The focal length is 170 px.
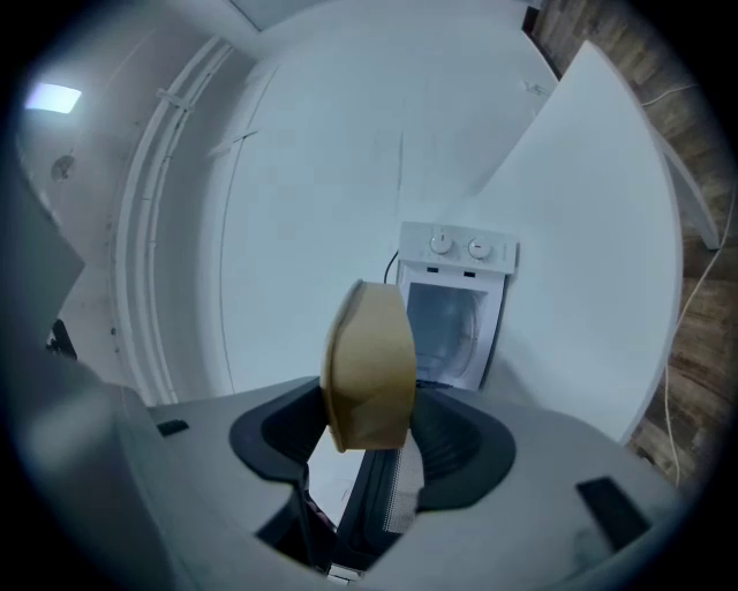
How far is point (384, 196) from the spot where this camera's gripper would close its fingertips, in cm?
77.2

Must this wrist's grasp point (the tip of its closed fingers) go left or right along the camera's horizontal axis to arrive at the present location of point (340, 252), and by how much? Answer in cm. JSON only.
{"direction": "left", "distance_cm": 13.3}

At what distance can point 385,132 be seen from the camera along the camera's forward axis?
659 mm

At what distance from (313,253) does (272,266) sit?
0.286m

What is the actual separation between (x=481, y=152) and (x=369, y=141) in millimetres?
519

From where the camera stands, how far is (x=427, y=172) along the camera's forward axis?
0.642 meters

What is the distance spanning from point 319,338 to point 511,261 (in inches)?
34.34

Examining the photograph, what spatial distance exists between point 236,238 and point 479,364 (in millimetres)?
1430

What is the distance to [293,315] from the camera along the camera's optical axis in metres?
0.918

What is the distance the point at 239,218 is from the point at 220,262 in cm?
36.6

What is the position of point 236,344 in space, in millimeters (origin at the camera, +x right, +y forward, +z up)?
(-1001, 1091, -381)

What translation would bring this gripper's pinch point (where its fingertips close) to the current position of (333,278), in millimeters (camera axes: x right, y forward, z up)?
(-170, 718, 125)

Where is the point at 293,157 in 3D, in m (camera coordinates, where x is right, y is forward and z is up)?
(-0.443, 0.802, 0.782)

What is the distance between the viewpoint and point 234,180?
94.4cm

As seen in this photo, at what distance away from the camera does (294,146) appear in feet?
2.602

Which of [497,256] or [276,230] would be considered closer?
[497,256]

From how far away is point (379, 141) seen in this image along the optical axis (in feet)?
2.210

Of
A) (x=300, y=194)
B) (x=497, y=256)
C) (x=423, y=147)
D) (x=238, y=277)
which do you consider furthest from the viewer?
(x=238, y=277)

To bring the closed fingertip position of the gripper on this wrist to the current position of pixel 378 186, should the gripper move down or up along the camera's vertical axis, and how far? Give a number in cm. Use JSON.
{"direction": "up", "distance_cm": 53.3}

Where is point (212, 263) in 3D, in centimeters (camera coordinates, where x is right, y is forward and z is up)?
(-123.5, 107.8, 23.4)

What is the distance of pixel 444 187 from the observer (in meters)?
0.632

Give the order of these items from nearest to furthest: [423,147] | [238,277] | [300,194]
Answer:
[423,147] → [300,194] → [238,277]

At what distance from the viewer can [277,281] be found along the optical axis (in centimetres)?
91.7

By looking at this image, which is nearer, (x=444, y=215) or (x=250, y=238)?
(x=444, y=215)

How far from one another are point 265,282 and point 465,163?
119.2 centimetres

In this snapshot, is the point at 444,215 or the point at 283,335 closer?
the point at 444,215

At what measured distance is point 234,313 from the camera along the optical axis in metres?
1.056
